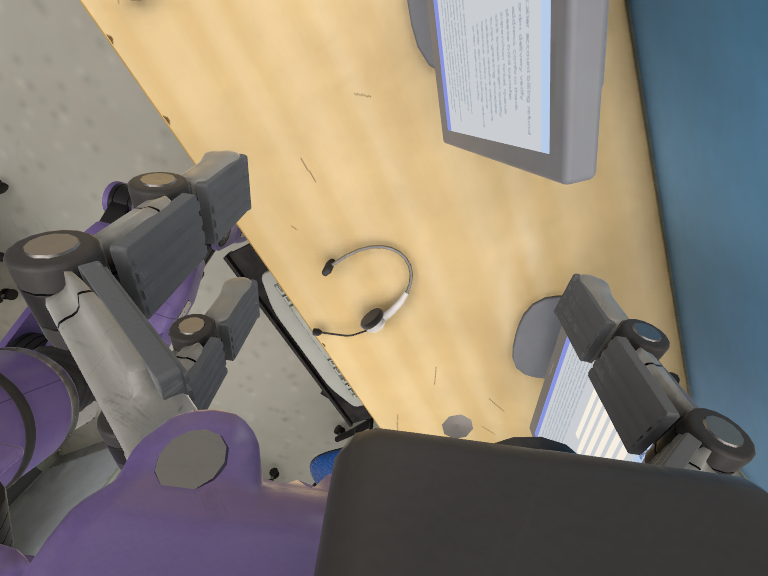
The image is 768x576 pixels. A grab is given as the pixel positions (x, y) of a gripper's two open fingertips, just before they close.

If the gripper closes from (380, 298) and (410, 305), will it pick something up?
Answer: Yes

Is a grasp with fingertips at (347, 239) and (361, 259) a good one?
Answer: Yes

